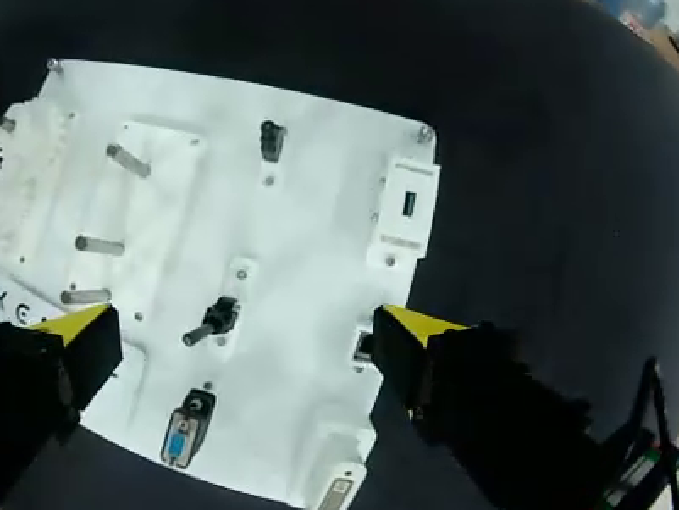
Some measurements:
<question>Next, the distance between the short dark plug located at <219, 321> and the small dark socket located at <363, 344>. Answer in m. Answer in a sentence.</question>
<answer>In the real scene, the short dark plug located at <219, 321> and the small dark socket located at <363, 344> are separated by 0.071 m, point to point.</answer>
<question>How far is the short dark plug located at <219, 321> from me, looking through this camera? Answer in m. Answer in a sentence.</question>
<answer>The depth of the short dark plug located at <219, 321> is 0.159 m.</answer>
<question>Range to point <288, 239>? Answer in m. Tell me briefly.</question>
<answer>Point <288, 239> appears at a camera distance of 0.194 m.</answer>
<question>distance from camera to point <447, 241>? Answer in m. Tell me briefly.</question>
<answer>Looking through the camera, point <447, 241> is about 0.208 m away.</answer>
